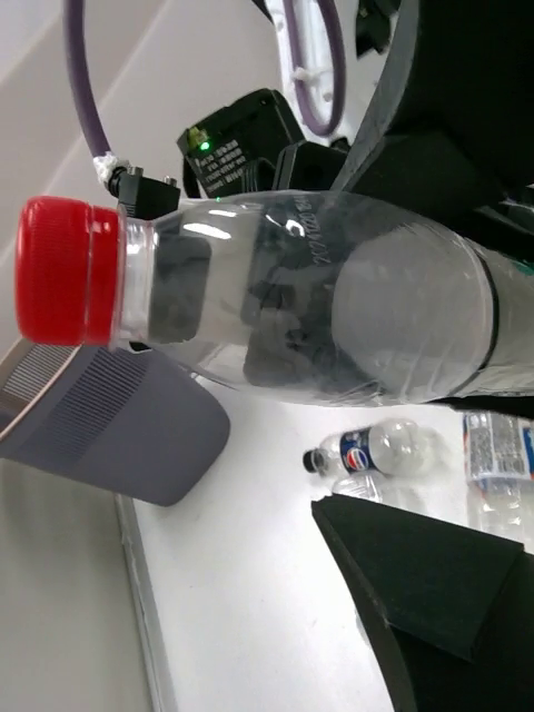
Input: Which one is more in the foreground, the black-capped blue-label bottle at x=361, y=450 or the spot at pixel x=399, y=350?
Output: The spot at pixel x=399, y=350.
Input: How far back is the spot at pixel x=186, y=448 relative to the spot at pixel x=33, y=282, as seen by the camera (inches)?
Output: 23.6 inches.
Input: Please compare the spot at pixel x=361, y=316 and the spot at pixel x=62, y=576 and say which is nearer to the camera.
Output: The spot at pixel x=361, y=316.
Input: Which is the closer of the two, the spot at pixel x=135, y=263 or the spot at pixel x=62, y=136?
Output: The spot at pixel x=135, y=263.
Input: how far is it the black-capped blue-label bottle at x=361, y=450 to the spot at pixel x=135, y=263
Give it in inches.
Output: 17.9 inches.
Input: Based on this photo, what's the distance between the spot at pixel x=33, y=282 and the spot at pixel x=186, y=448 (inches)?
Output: 24.7 inches.
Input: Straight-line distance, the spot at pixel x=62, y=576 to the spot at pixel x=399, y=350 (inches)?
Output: 27.4 inches.
